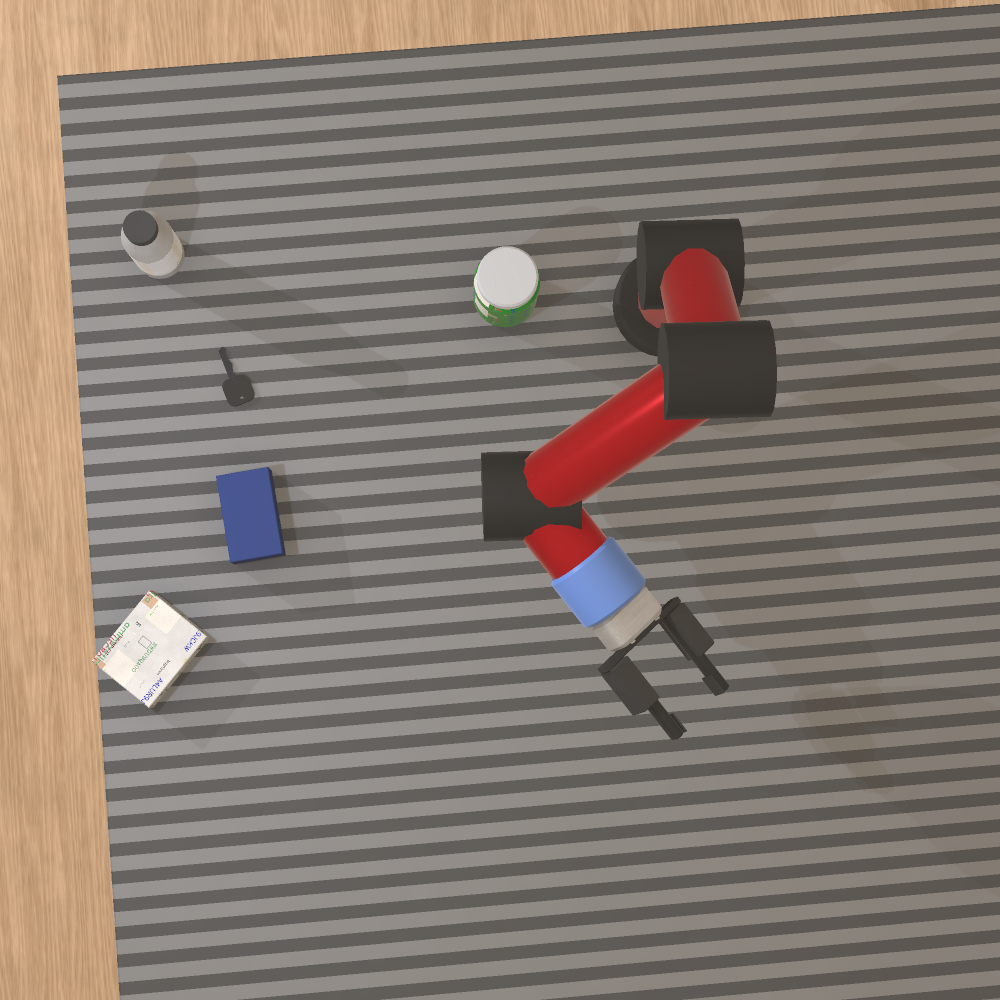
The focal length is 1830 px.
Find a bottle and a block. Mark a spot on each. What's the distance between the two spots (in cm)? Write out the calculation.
Bottle: pixel (152, 244), depth ~ 166.8 cm
Block: pixel (250, 515), depth ~ 171.2 cm
Offset across the image ~ 26.1 cm
Depth offset = 171.2 - 166.8 = 4.4 cm
Distance = sqrt(offset across the image**2 + depth offset**2) = sqrt(26.1**2 + 4.4**2) = 26.5 cm
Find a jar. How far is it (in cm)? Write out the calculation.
Position in the image: (506, 286)
Edges: (474, 286), (539, 286)
Apparent span = 539 - 474 = 65 px
True span ~ 5.9 cm
Distance from the camera = focal length * true span / apparent span = 1830 * 5.9 / 65 = 166.1 cm
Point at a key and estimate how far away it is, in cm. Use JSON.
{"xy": [235, 384], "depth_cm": 175.6}
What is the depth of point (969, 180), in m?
1.794
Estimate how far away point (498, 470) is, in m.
1.556
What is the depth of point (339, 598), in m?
1.744
